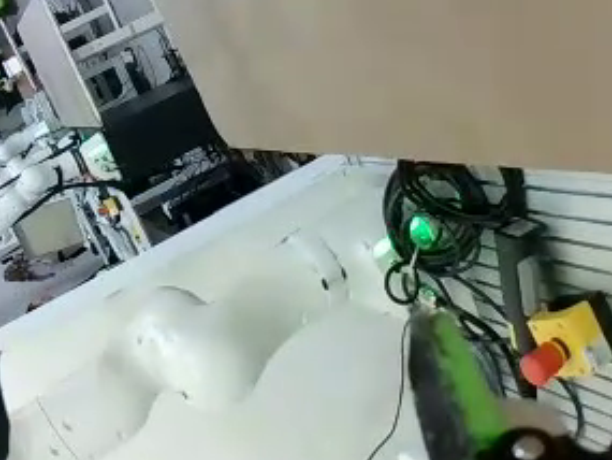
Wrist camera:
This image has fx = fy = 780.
Which one is more distant from the lens: the point at (127, 37) or the point at (366, 125)? Reply in plain English.
Answer:
I think the point at (127, 37).
Which one is more distant from the lens: the point at (222, 108) or the point at (164, 157)? Reply in plain English.
Answer:
I think the point at (164, 157).
Which one is more distant from the lens: the point at (557, 302) or the point at (297, 177)? Reply in plain English.
Answer:
I think the point at (297, 177).
Not the pixel distance, the real one: how far is the point at (366, 125) from the point at (127, 37)? [m] No need to be exact. Reply in plain English.
Answer:
Roughly 2.80 meters.
How far away from the viewer does the point at (336, 76) sit? [m] No need to be exact. Reply in plain English.
Answer:
About 0.72 meters from the camera.
how far between the point at (297, 177) and the point at (222, 108)
[m] No need to be exact. Reply in plain English.
Answer:
Close to 1.09 meters.
distance from the point at (336, 76) to the point at (164, 157)? [m] No need to be exact. Reply in plain English.
Answer:
roughly 2.47 meters
